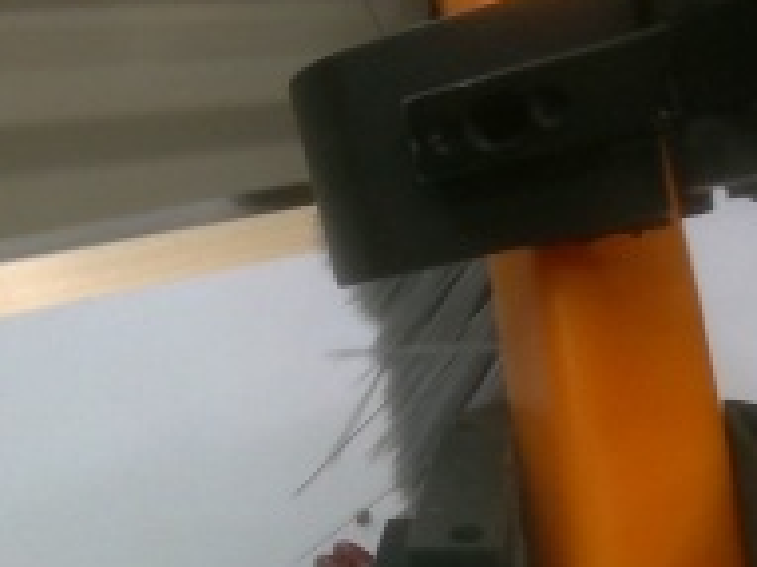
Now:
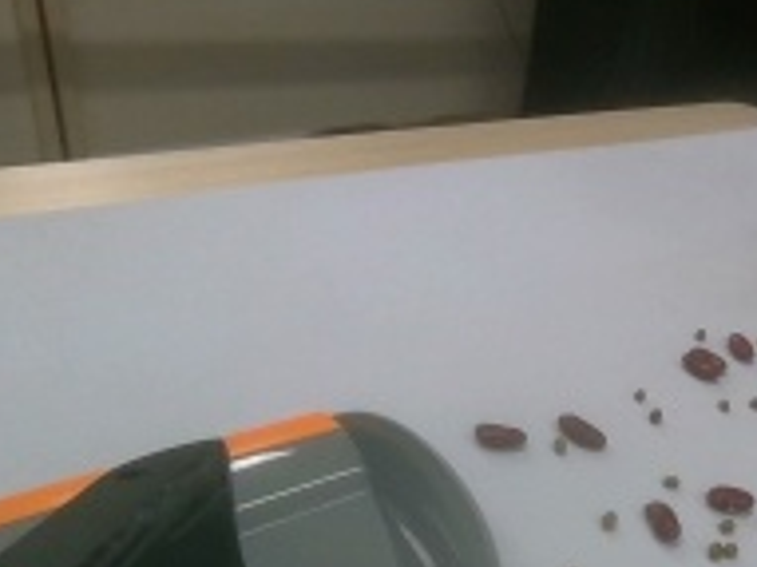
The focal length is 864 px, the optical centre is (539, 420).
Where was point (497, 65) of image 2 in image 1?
hidden
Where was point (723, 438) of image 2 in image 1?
out of view
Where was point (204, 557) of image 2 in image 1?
on the gripper
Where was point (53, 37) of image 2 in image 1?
out of view
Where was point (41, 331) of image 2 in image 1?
out of view
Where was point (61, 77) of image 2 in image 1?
out of view
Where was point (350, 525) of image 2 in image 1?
out of view
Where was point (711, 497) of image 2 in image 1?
out of view
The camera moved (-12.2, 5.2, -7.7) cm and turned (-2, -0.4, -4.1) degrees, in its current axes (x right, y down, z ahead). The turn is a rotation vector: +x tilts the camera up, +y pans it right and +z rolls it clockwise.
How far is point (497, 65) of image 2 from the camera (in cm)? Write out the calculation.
Match in image 1: hidden, so can't triangulate
Depth ≈ 168.9 cm
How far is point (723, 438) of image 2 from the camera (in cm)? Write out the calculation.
Match in image 1: out of view, so can't triangulate
Depth ≈ 30.2 cm
